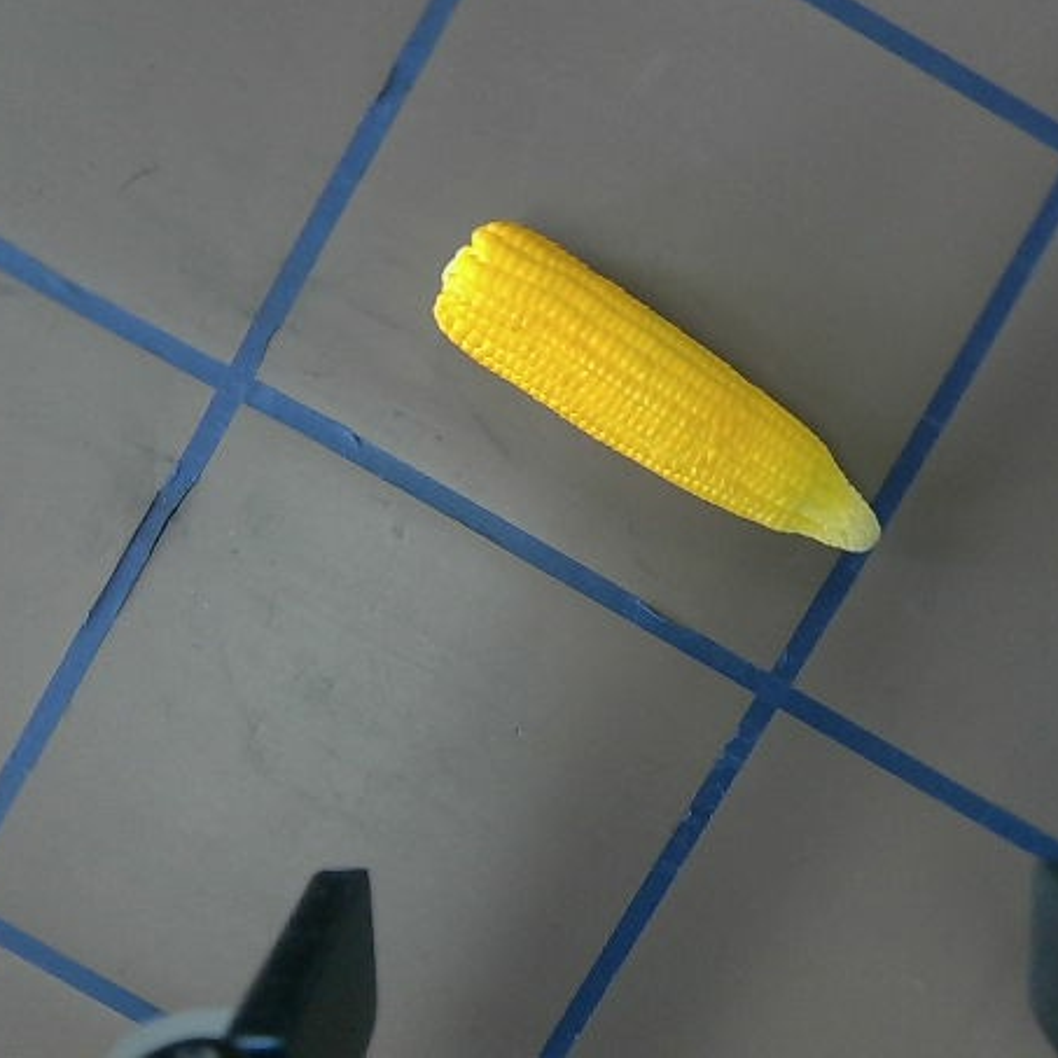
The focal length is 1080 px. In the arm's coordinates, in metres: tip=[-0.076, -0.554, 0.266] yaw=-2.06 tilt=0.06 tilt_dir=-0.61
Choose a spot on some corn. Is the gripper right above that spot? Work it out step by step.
Corn: at (521, 304)
Spot straight below the gripper: (636, 619)
Offset right in the image ≈ -0.039 m
Offset up in the image ≈ 0.115 m
Image right, in the arm's axes = (cos(yaw), sin(yaw)) = (cos(-2.06), sin(-2.06)) = (-0.470, -0.883)
Image up, in the arm's axes = (-sin(yaw), cos(yaw)) = (0.883, -0.470)
Move = offset right × image right + offset up × image up = -0.039 × (-0.470, -0.883) + 0.115 × (0.883, -0.470) = (0.120, -0.020) m
New position = tip + move = (-0.076, -0.554) + (0.120, -0.020) = (0.044, -0.574) m
Distance to move = √(0.120² + (-0.020)²) = 0.122 m
Lined up (within 0.02 m)? 0.122 ≥ 0.02, so no
